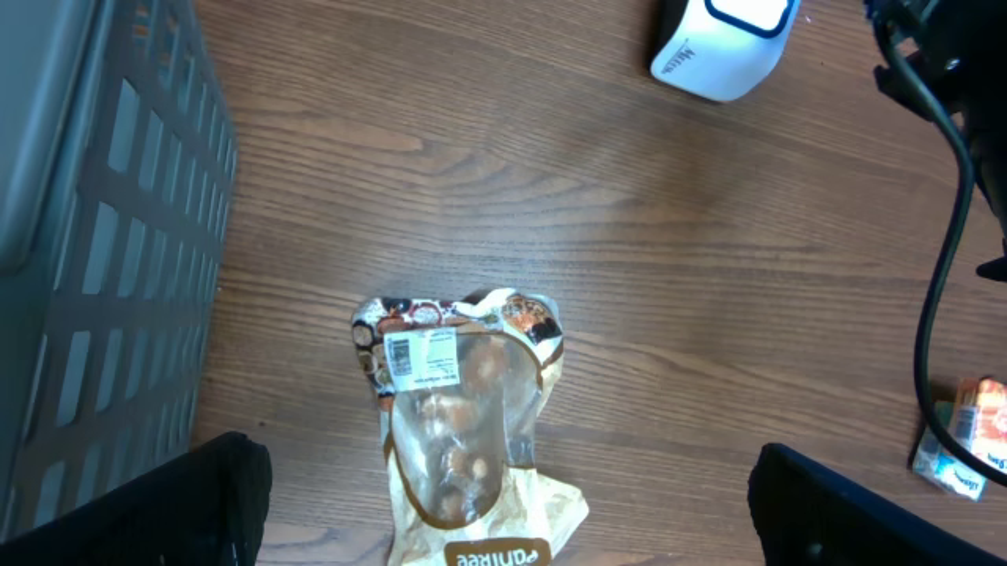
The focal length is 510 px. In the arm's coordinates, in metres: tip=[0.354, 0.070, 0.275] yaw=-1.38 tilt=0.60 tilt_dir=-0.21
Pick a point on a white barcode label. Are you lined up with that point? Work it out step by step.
White barcode label: pixel (420, 351)
Going straight down, the gripper lands at: (404, 368)
Error right in the image ≈ 0.009 m
Error up in the image ≈ 0.011 m
Image right, in the arm's axes = (cos(yaw), sin(yaw)) = (cos(-1.38), sin(-1.38)) = (0.190, -0.982)
Image up, in the arm's axes = (-sin(yaw), cos(yaw)) = (0.982, 0.190)
Move = error right × image right + error up × image up = 0.009 × (0.190, -0.982) + 0.011 × (0.982, 0.190) = (0.013, -0.007) m
Goal = tip + move = (0.354, 0.070) + (0.013, -0.007) = (0.367, 0.063) m
Distance to move = √(0.013² + (-0.007)²) = 0.015 m
Lined up (within 0.02 m)? 0.015 < 0.02, so yes
